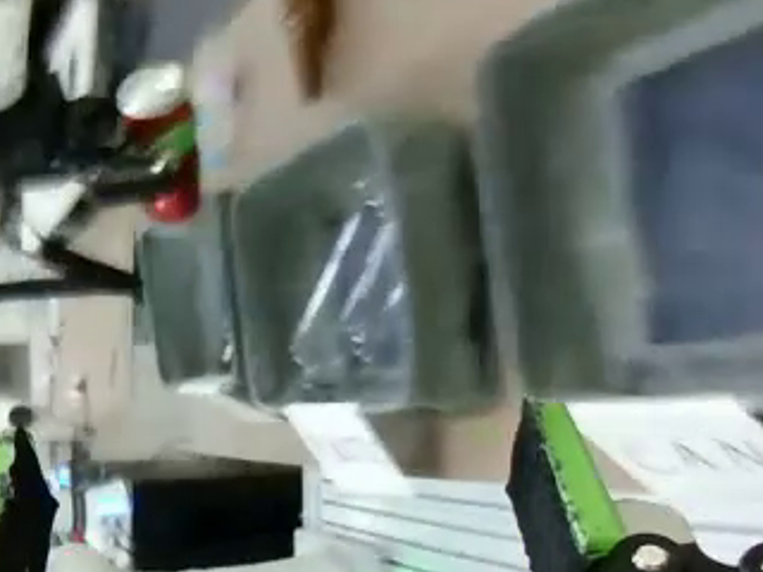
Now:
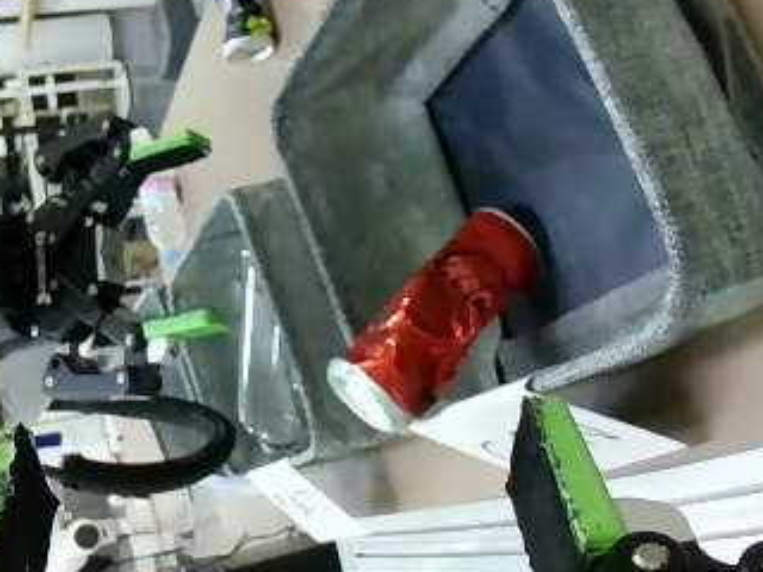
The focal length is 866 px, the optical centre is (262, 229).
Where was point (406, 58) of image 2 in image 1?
[623, 41]
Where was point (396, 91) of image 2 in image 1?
[598, 69]
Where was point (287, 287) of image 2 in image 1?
[416, 235]
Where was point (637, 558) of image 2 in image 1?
on the gripper
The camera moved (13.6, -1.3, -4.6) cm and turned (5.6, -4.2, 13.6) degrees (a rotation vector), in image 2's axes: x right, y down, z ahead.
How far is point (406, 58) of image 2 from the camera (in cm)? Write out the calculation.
Match in image 1: (623, 41)
Lens distortion: too large to triangulate
Depth by eye ≈ 51.6 cm
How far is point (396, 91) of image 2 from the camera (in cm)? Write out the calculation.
Match in image 1: (598, 69)
Lens distortion: too large to triangulate
Depth by eye ≈ 55.1 cm
